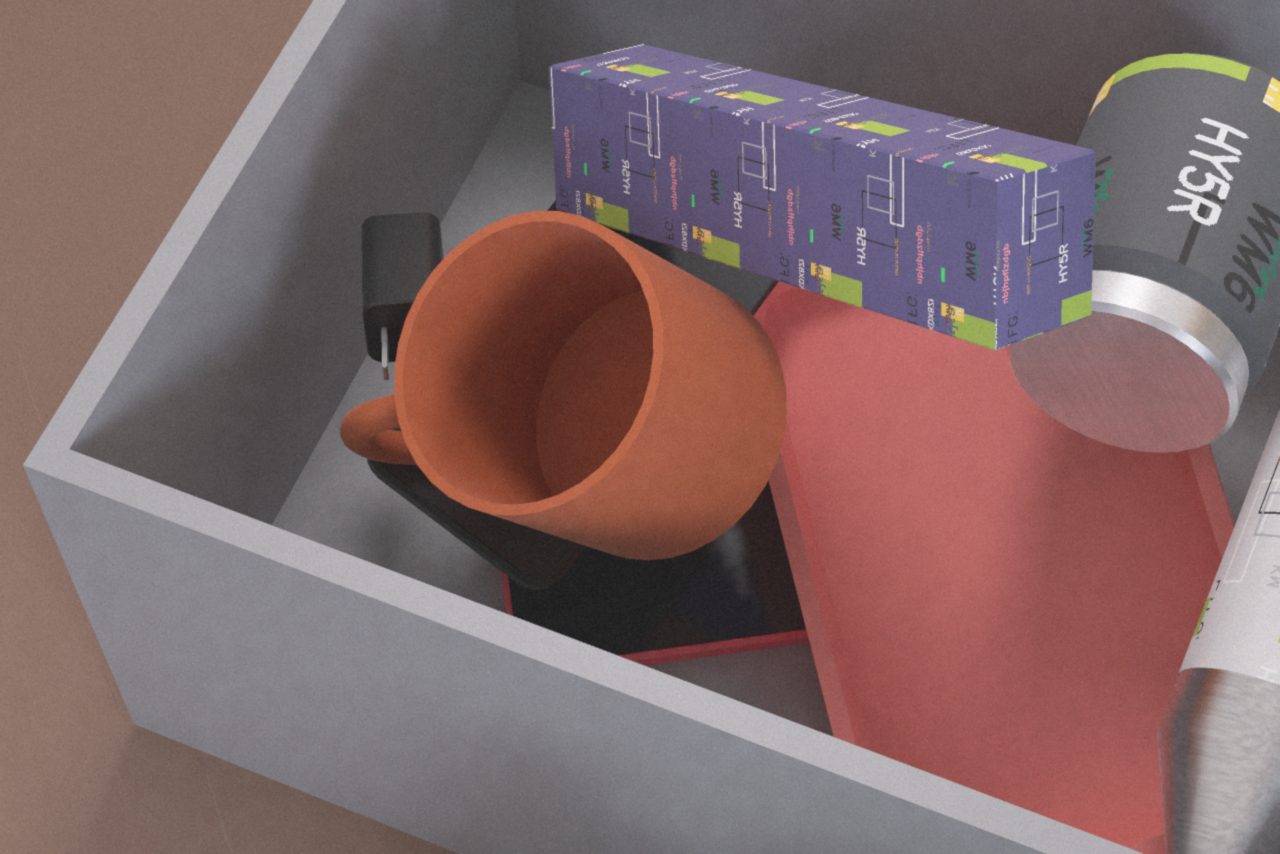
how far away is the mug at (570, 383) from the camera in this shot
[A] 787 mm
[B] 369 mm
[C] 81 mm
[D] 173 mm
[A] 787 mm
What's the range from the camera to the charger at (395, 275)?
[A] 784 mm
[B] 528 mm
[A] 784 mm
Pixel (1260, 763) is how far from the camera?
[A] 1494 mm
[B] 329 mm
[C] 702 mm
[C] 702 mm
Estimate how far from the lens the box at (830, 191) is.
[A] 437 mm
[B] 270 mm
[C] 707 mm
[C] 707 mm
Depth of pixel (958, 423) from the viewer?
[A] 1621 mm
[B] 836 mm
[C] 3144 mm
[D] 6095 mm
[B] 836 mm
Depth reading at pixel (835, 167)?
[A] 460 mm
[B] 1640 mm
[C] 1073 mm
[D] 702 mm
[D] 702 mm
